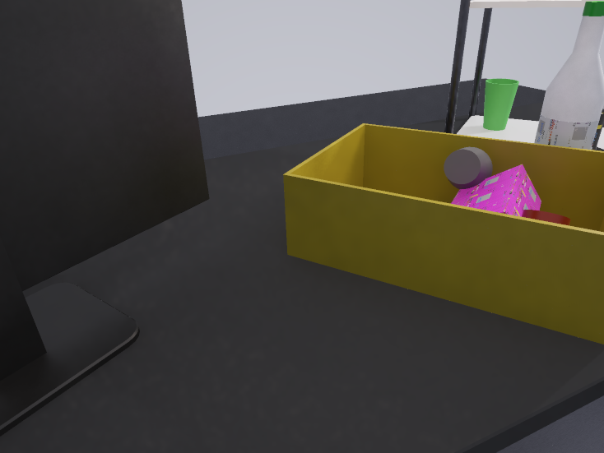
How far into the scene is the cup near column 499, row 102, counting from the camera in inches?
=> about 40.3 in
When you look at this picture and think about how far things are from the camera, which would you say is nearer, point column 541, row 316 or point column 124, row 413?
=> point column 124, row 413
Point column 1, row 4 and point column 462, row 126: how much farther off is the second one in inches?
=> about 30.6 in
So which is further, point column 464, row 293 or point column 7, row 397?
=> point column 464, row 293
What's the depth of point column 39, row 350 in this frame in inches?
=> about 17.4 in
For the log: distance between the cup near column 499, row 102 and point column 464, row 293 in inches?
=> about 27.2 in
